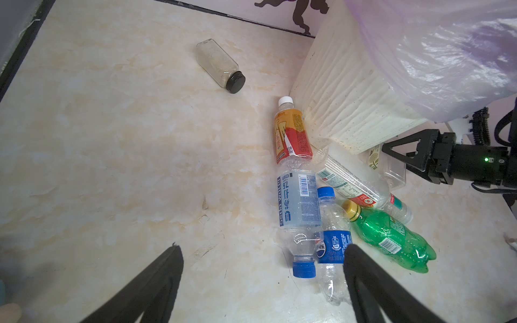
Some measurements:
The plastic bottles located at (299, 201) right of the gripper?
yes
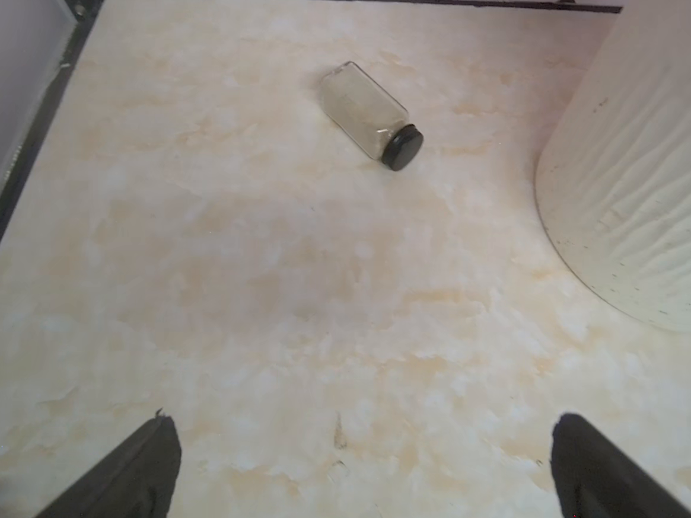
The jar right of the gripper?
yes
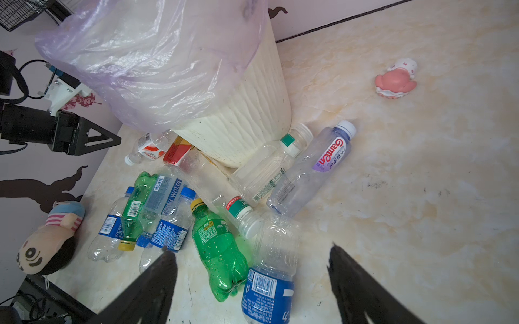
The blue-labelled bottle located at (270, 286) right of the gripper?
yes
